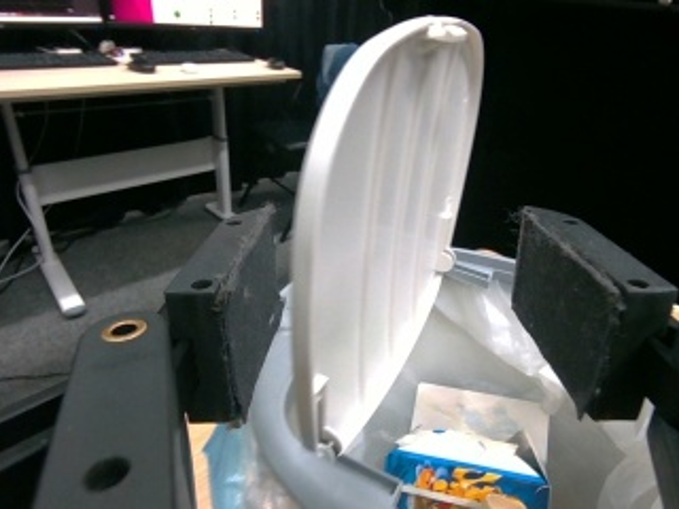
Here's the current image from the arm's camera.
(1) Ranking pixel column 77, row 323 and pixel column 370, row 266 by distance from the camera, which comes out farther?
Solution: Pixel column 77, row 323.
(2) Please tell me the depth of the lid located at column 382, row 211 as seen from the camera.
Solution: 0.164 m.
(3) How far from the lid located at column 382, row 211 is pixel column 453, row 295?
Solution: 0.130 m.
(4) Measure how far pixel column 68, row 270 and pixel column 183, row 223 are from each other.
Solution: 0.536 m.
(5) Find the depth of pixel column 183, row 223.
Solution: 2.217 m.
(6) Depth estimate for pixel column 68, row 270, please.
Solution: 1.833 m.
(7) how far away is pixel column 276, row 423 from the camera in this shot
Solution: 0.157 m.
